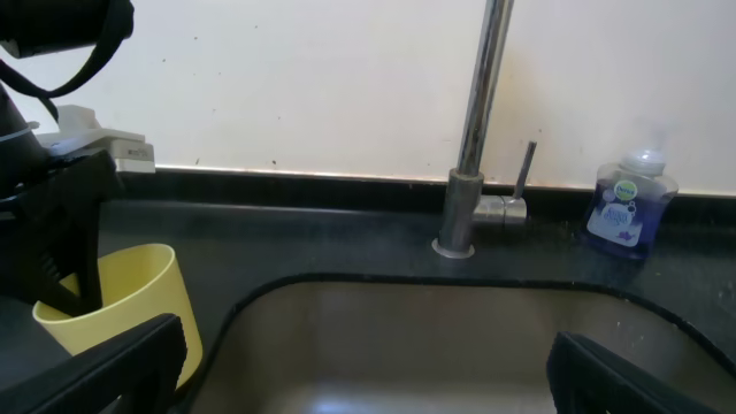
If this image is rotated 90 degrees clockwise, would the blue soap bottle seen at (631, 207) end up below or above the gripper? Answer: Below.
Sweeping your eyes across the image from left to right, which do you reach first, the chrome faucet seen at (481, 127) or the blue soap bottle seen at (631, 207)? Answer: The chrome faucet.
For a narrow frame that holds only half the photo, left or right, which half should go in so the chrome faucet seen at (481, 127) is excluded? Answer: Left.
